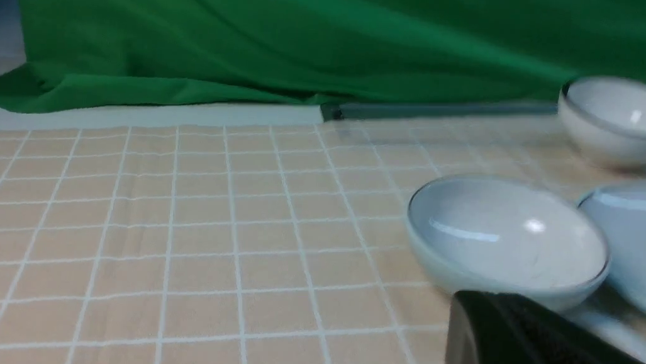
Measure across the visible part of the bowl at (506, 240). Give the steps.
True size: about 12.4 cm
Edges: (407, 225), (609, 256)
Apparent size = sqrt((609 - 407)^2 + (256 - 225)^2) = 204 px
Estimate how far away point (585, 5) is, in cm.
63.5
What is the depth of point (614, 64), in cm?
66.7
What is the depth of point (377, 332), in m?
0.350
